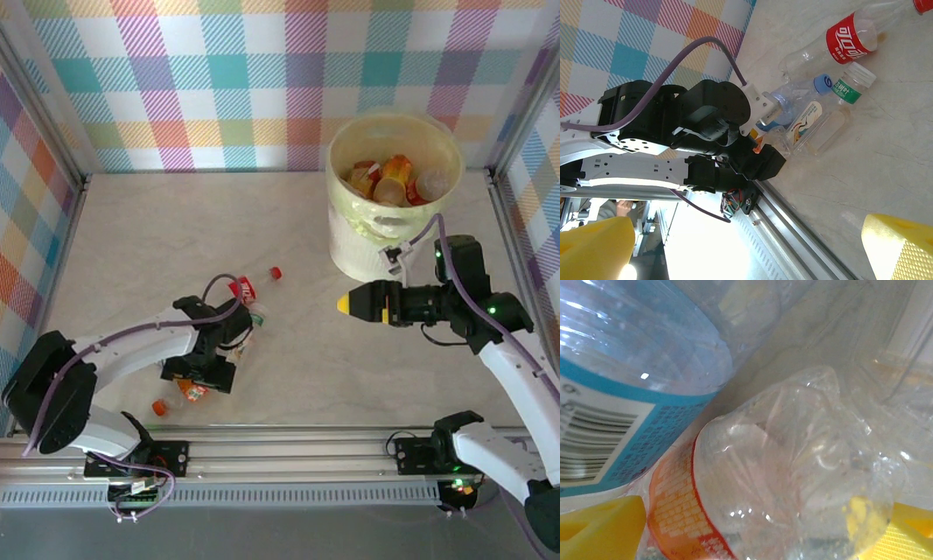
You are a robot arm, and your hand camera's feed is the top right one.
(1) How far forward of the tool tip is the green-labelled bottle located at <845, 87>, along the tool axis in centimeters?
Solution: 25.2
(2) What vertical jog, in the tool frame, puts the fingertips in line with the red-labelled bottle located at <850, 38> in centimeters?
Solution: up: 6.1
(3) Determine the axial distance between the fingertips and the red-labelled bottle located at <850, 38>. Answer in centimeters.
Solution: 27.9
